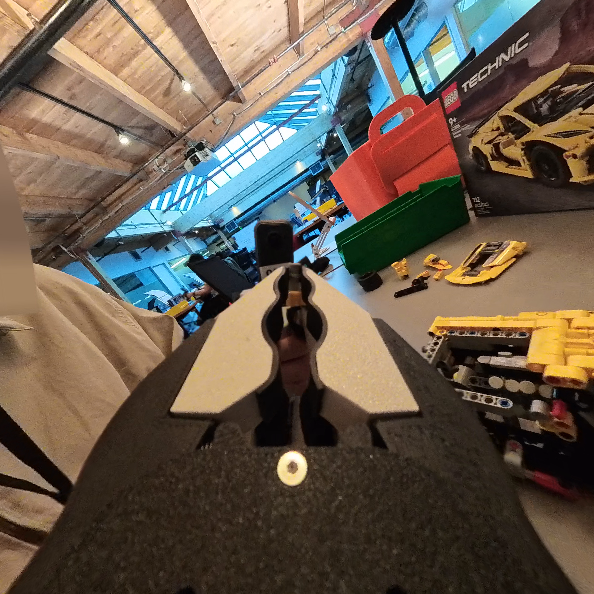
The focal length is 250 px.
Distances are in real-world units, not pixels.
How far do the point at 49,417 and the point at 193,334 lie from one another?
0.844 ft

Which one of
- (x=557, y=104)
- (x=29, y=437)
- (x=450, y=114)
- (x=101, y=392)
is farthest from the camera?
(x=450, y=114)

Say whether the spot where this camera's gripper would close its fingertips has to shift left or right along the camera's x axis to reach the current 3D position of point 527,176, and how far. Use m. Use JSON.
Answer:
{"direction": "right", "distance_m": 0.370}

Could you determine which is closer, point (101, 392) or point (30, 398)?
point (30, 398)

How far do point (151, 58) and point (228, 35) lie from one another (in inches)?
44.73

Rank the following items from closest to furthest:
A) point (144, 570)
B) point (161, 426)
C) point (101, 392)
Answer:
point (144, 570) < point (161, 426) < point (101, 392)

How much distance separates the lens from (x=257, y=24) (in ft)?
11.737

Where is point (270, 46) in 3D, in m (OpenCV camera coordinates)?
(-0.437, -4.177, 4.161)

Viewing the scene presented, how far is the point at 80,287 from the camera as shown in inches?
14.09

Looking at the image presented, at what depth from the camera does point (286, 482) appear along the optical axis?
0.048 m

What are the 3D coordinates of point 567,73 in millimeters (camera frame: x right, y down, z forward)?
(322, -266, 296)

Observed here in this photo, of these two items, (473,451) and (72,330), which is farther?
(72,330)

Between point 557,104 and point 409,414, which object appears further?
point 557,104

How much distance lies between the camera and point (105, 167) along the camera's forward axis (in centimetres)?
395.4

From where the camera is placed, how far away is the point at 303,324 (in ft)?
0.741

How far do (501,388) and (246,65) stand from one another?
5.753 metres

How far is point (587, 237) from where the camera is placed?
306 millimetres

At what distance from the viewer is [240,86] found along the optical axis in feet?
13.177

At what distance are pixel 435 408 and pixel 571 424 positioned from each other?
0.128 metres

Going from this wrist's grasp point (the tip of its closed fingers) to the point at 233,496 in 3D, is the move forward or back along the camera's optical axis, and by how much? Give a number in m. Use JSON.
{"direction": "back", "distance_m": 0.107}

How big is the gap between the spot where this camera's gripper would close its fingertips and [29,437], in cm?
27.2

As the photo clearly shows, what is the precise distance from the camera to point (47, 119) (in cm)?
303.3

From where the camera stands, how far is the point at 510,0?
348.5cm

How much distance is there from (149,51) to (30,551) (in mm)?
4538

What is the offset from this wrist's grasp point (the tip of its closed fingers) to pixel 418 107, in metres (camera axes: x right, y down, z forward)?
(0.346, -0.525, 0.557)

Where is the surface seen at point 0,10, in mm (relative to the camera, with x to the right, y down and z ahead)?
(-2099, -2031, 1766)

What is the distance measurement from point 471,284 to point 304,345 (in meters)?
0.270
